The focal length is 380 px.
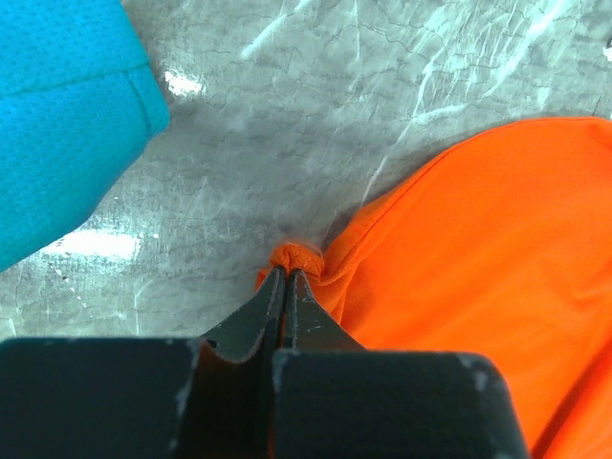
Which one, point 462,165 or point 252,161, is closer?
point 252,161

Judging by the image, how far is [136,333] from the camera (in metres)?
0.168

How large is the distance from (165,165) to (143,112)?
0.028 meters

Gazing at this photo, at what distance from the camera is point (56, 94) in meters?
0.106

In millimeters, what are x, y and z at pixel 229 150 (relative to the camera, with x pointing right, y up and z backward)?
(-32, 34, -158)

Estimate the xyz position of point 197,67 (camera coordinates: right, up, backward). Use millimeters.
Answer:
(-42, 65, -146)

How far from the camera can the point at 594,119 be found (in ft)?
0.635

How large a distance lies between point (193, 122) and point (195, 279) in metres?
0.068

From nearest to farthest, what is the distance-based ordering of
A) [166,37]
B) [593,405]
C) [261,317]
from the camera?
[261,317] → [166,37] → [593,405]

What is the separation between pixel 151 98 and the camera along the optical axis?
131mm

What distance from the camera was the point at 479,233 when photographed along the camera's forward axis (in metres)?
0.199

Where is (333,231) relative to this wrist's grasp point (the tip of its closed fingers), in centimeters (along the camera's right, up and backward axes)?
(2.0, 1.8, -3.2)

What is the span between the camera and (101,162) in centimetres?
12.0

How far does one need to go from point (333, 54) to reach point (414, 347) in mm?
156

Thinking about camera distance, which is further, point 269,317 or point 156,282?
point 156,282

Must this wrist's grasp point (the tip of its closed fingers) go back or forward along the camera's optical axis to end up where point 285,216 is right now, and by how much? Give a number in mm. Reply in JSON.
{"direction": "forward", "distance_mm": 23}

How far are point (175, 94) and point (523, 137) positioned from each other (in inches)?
6.69

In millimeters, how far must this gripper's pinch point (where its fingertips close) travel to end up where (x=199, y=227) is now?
47

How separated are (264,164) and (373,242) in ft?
0.206

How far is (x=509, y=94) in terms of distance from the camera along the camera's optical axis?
188 mm

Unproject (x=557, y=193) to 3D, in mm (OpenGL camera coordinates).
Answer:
(140, 21, -206)

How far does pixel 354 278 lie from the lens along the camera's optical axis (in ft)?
0.610

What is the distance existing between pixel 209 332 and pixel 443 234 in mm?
145

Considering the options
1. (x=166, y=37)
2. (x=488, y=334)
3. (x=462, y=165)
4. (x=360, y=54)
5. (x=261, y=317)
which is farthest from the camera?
(x=488, y=334)

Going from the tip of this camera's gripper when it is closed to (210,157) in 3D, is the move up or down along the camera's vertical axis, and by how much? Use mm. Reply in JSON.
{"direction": "up", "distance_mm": 49}

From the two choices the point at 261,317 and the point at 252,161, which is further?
the point at 252,161

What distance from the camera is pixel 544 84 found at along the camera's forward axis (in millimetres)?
192
